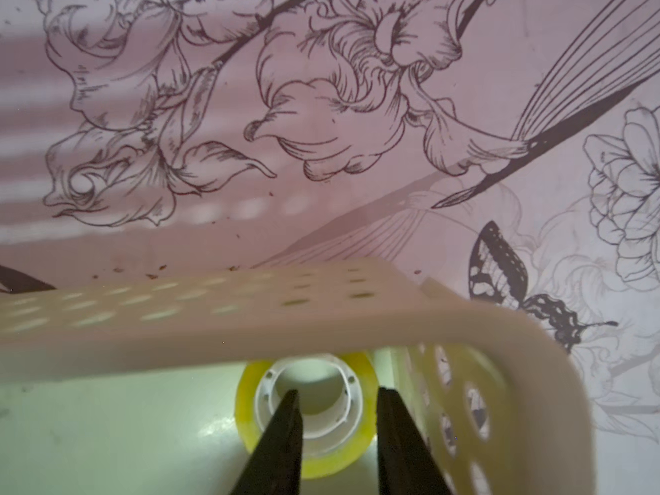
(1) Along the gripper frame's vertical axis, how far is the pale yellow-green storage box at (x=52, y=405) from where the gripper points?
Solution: The up/down offset of the pale yellow-green storage box at (x=52, y=405) from the tool axis, in the gripper frame, is 2.6 cm down.
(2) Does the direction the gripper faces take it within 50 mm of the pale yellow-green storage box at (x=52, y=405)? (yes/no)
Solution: no
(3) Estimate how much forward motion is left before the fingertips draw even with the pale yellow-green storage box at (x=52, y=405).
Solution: The forward offset of the pale yellow-green storage box at (x=52, y=405) from the gripper's fingertips along the tool axis is 2.0 cm.
